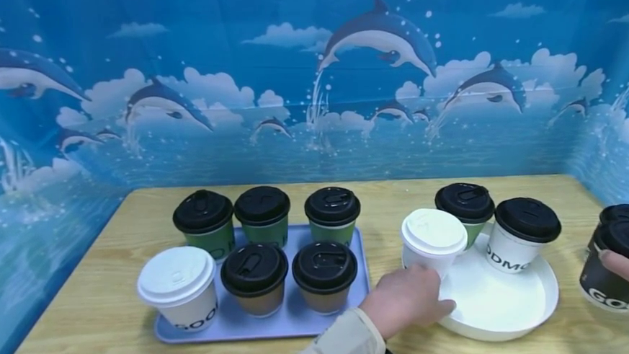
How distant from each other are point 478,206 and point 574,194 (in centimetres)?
38.7

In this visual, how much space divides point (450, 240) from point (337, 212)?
0.167m

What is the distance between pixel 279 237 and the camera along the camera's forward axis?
578 millimetres

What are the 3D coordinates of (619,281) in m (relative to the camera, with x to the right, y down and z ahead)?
(0.380, 0.145, 0.413)

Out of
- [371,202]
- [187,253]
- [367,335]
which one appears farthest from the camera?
[371,202]

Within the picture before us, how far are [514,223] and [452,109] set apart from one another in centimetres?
26.1

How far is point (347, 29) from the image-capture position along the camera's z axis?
1.691 feet

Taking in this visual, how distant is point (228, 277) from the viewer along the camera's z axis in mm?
460

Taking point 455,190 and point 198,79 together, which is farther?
point 198,79

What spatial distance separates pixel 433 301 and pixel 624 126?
1.701 ft

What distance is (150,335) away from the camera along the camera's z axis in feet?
1.663

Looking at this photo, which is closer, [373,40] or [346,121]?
[373,40]

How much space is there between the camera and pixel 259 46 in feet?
1.749

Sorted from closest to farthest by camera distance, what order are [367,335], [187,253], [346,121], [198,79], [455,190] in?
[367,335]
[187,253]
[455,190]
[198,79]
[346,121]

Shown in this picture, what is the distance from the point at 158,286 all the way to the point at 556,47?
2.360 feet

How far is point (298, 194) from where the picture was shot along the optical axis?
74.3 centimetres

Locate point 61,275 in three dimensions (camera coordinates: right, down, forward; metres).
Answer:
(-0.424, 0.182, 0.612)

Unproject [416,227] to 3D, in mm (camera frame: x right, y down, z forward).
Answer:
(143, 78, 473)

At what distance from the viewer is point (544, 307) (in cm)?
47.8

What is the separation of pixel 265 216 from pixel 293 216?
15.5cm

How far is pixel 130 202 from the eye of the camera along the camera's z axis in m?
0.745

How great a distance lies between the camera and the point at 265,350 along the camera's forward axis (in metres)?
0.479

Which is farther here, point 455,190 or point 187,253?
point 455,190
